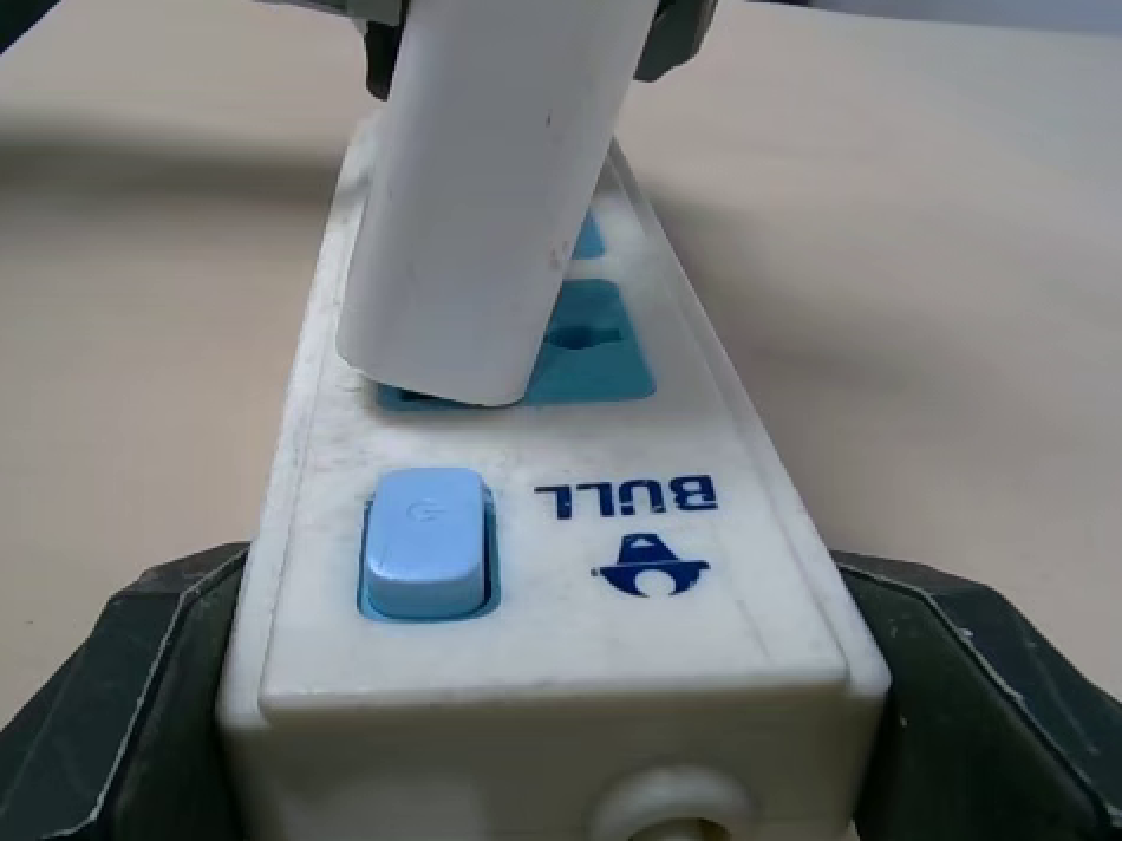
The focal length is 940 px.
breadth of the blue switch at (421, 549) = 1.1 cm
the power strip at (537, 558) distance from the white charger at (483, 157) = 3.9 cm
